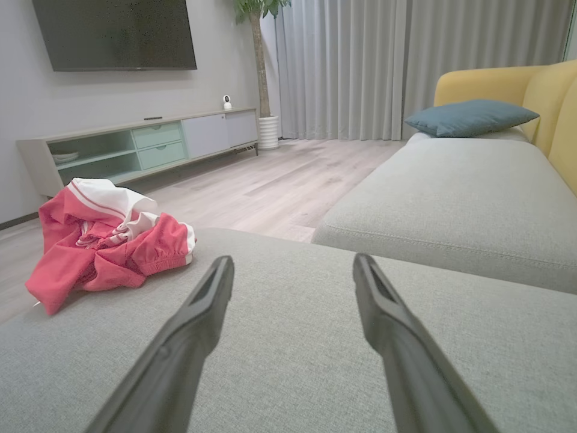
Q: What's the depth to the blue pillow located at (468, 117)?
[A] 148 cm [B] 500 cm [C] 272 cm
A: A
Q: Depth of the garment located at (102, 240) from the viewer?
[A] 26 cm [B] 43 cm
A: B
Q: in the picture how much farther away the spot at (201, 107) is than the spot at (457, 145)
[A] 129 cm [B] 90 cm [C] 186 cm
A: C
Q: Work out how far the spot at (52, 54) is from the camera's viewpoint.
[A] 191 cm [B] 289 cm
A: A
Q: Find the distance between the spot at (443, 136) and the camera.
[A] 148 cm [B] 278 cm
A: A
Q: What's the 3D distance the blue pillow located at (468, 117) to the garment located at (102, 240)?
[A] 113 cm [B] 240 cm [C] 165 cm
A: C
